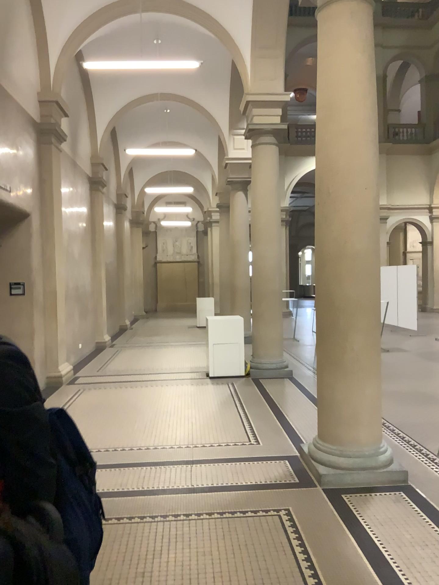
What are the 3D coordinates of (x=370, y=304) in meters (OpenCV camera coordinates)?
(1.24, 0.15, 3.99)

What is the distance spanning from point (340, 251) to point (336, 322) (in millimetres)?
589

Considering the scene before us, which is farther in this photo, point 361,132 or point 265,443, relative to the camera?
point 265,443

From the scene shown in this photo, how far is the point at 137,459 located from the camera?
176 inches

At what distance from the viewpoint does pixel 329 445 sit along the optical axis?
409cm

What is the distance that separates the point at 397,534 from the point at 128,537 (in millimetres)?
1727

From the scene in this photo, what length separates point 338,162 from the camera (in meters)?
4.01

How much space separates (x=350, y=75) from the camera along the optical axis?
397cm

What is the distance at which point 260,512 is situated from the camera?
11.3ft

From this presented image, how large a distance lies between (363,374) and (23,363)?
10.7 ft

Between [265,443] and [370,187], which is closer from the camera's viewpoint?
[370,187]

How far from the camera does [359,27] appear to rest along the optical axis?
156 inches

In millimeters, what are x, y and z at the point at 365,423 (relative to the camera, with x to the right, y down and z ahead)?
(1220, 1133, 4055)

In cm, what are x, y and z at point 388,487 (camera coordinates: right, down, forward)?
(132, 156, 380)

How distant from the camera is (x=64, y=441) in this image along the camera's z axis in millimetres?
1331

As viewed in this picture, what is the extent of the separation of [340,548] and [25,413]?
250cm

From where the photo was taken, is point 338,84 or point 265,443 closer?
point 338,84

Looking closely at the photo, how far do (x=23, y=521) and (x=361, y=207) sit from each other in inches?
142

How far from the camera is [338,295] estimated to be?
4051 millimetres

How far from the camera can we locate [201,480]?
13.1 ft

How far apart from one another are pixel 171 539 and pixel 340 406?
1732 mm
